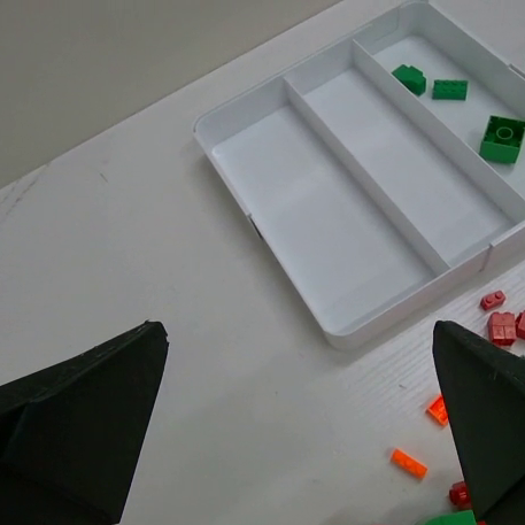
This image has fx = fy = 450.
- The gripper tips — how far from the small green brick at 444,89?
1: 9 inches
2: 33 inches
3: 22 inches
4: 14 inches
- 4
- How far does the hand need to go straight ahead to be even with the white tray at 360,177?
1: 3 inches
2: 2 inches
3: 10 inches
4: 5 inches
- 3
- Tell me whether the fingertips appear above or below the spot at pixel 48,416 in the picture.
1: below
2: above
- 2
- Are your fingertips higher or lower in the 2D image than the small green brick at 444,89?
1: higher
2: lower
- 2
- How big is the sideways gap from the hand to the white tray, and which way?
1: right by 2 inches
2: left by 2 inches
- 1
